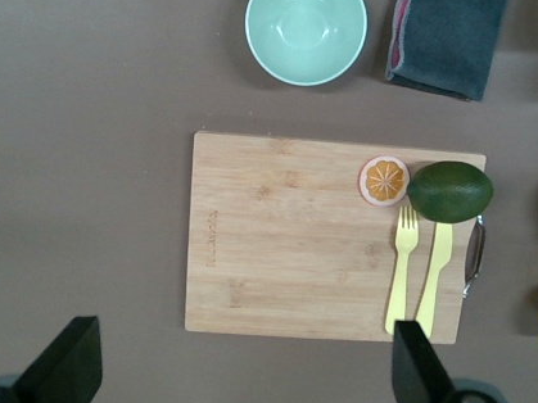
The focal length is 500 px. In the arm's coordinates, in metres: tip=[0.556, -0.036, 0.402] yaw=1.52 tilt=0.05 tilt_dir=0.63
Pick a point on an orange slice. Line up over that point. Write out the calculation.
Orange slice: at (385, 175)
Spot straight below the gripper: (259, 149)
Offset right in the image ≈ 0.142 m
Offset up in the image ≈ -0.031 m
Image right, in the arm's axes = (cos(yaw), sin(yaw)) = (cos(1.52), sin(1.52)) = (0.051, 0.999)
Image up, in the arm's axes = (-sin(yaw), cos(yaw)) = (-0.999, 0.051)
Move = offset right × image right + offset up × image up = 0.142 × (0.051, 0.999) + (-0.031) × (-0.999, 0.051) = (0.038, 0.140) m
Target = tip + move = (0.556, -0.036) + (0.038, 0.140) = (0.594, 0.104) m
Length of the move = √(0.038² + 0.140²) = 0.145 m
Lined up to begin with (within 0.02 m)? 0.145 ≥ 0.02, so no
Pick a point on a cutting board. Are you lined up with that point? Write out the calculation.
Cutting board: at (290, 254)
Spot straight below the gripper: (259, 149)
Offset right in the image ≈ 0.034 m
Offset up in the image ≈ -0.123 m
Image right, in the arm's axes = (cos(yaw), sin(yaw)) = (cos(1.52), sin(1.52)) = (0.051, 0.999)
Image up, in the arm's axes = (-sin(yaw), cos(yaw)) = (-0.999, 0.051)
Move = offset right × image right + offset up × image up = 0.034 × (0.051, 0.999) + (-0.123) × (-0.999, 0.051) = (0.125, 0.028) m
Target = tip + move = (0.556, -0.036) + (0.125, 0.028) = (0.681, -0.008) m
Length of the move = √(0.125² + 0.028²) = 0.128 m
Lined up (within 0.02 m)? 0.128 ≥ 0.02, so no
